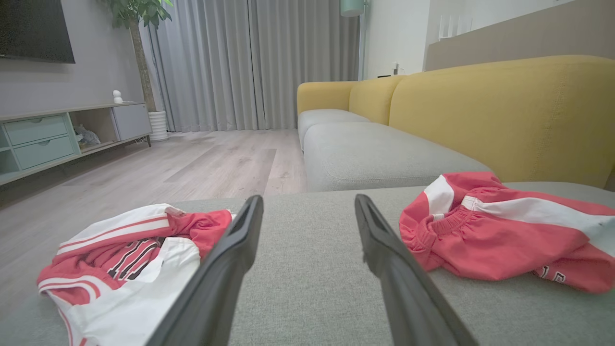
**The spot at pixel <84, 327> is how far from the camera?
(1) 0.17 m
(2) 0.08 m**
(1) 0.17 m

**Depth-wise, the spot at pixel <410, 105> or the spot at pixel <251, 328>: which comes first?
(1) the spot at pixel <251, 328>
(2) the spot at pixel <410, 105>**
(1) the spot at pixel <251, 328>

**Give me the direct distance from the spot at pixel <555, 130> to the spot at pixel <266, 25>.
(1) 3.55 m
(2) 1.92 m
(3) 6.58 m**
(1) 3.55 m

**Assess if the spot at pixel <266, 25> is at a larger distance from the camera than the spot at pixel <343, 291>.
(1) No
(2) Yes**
(2) Yes

